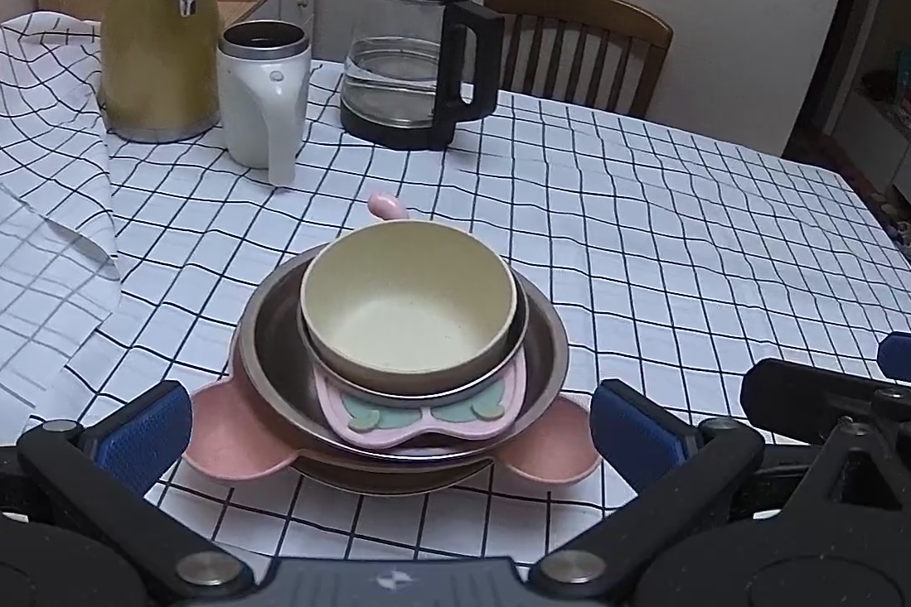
**Whats the length of the white mug**
0.15 m

**How far back from the lens is the white mug?**
0.54 m

**Find the distance between the steel bowl at (276,363) and the camera.**
0.33 m

